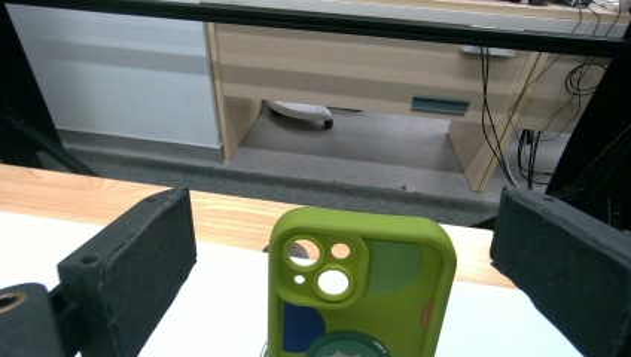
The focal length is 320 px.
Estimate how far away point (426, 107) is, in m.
1.280
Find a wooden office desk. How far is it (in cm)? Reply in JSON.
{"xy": [387, 67], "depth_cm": 121.2}
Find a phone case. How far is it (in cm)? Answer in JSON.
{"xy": [360, 287], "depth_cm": 13.3}
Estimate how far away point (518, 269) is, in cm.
8.3
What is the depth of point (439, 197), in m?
1.447
